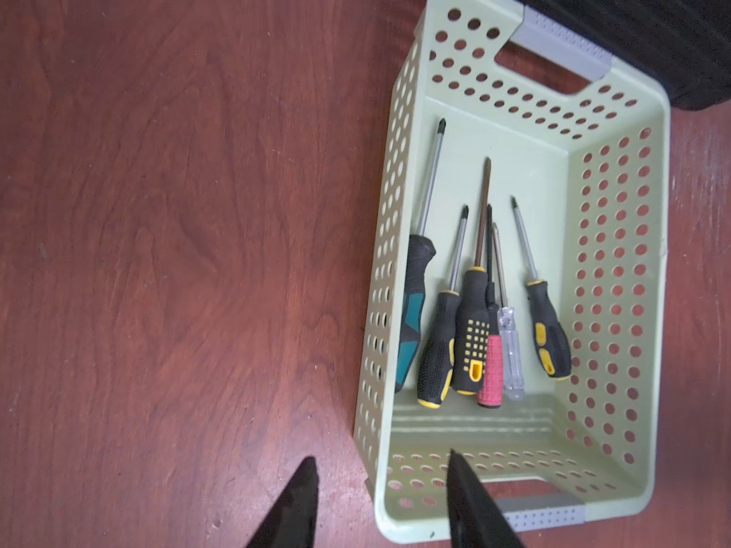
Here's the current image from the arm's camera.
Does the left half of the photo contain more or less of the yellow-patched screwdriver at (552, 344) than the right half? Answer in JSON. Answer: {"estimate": "less"}
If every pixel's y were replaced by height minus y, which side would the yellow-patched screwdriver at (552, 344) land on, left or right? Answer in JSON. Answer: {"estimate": "right"}
